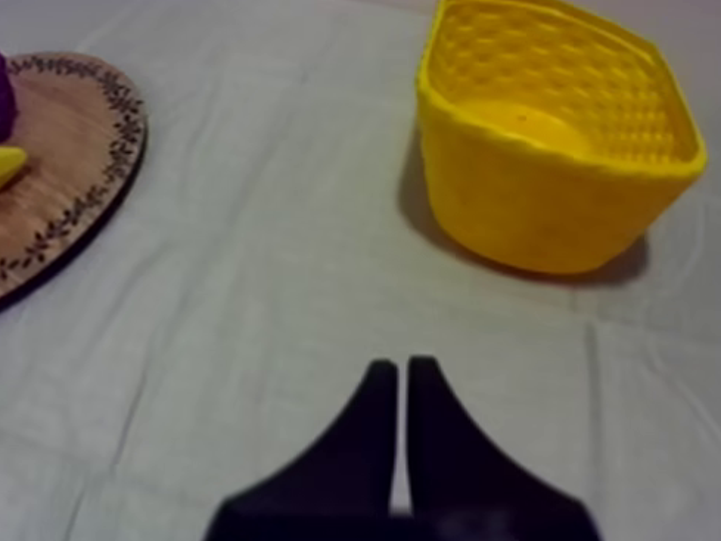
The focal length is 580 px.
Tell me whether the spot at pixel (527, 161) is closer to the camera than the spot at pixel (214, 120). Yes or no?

Yes

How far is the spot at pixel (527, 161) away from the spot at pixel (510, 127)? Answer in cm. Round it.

Approx. 19 cm

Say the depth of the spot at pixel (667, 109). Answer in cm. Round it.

Approx. 36 cm

